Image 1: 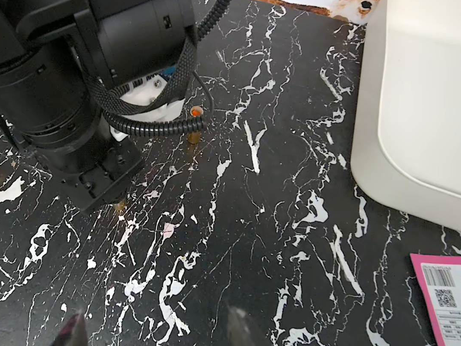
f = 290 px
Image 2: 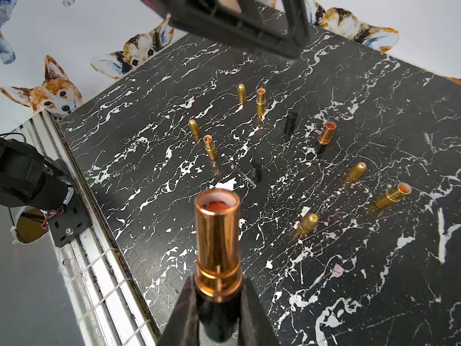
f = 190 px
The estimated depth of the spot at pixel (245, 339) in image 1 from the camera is 8.5 cm.
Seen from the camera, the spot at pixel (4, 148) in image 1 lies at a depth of 34.9 cm.
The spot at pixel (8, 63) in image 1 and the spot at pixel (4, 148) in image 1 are 32.0 cm apart.
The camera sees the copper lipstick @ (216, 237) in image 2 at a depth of 6.3 cm.
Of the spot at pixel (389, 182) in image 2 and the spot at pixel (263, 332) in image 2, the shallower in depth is the spot at pixel (263, 332) in image 2.
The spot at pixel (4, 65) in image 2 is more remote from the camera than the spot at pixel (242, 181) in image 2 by 7.1 cm.
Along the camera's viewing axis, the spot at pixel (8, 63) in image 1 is 11.4 cm out.
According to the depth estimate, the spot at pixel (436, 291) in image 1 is 38.7 cm from the camera.
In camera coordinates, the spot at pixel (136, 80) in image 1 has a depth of 16.1 cm.
